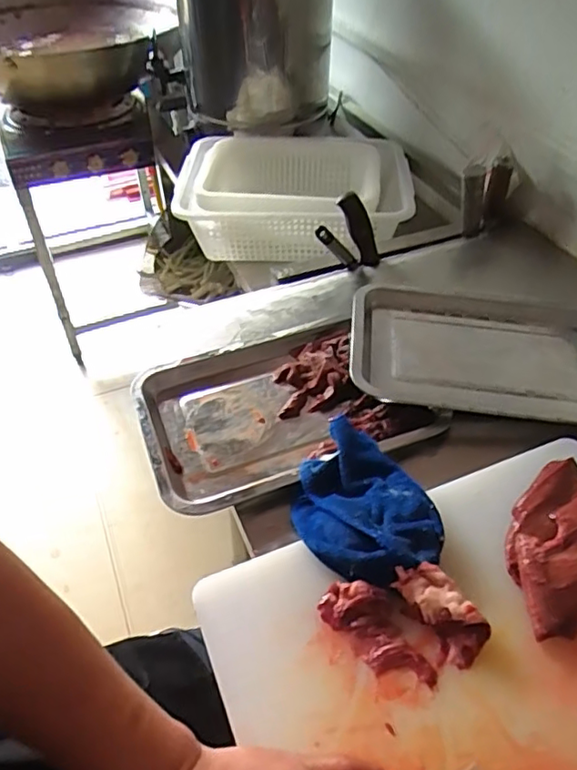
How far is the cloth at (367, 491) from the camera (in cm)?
53.1
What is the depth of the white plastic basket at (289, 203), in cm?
104.2
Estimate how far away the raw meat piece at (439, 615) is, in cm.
45.8
